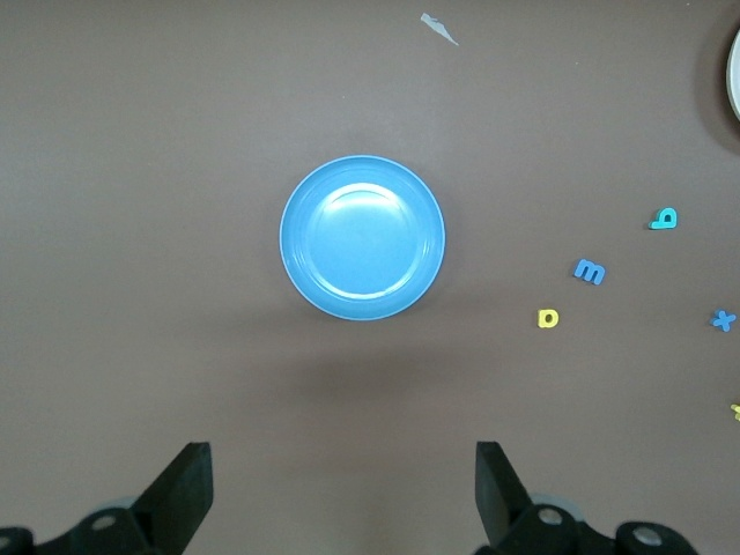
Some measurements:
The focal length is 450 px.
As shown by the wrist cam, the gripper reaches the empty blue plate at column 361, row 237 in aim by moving up.
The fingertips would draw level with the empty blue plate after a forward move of 39.6 cm.
